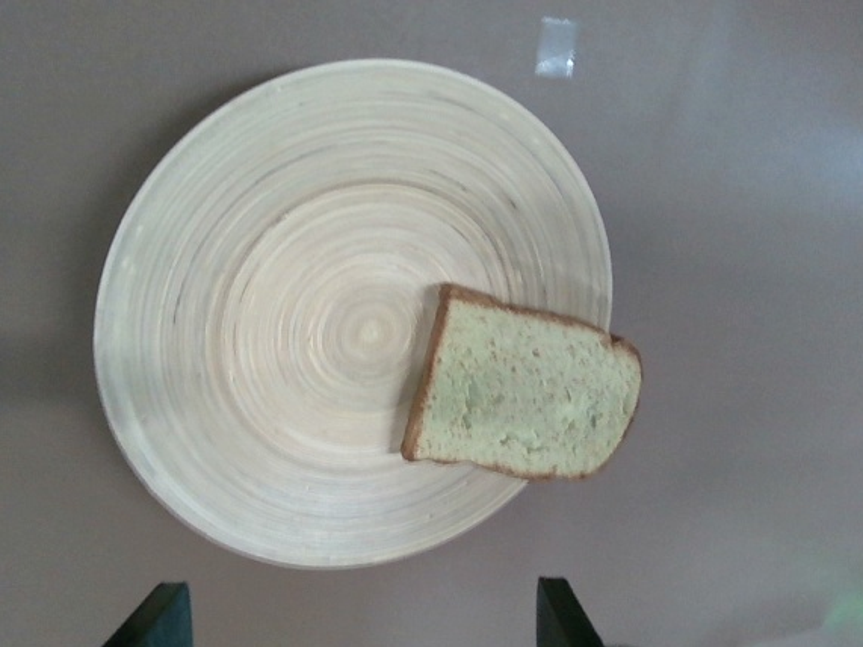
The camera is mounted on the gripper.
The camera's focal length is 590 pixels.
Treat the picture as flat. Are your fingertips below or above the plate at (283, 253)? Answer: Below.
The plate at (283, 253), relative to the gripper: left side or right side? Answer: Left.
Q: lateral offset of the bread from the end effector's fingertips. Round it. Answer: 9 centimeters to the right.
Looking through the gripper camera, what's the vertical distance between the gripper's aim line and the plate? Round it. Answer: 11 centimeters up.
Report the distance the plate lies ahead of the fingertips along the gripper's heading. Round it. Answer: Around 17 centimeters.
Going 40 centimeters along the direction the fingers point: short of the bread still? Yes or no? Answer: No.
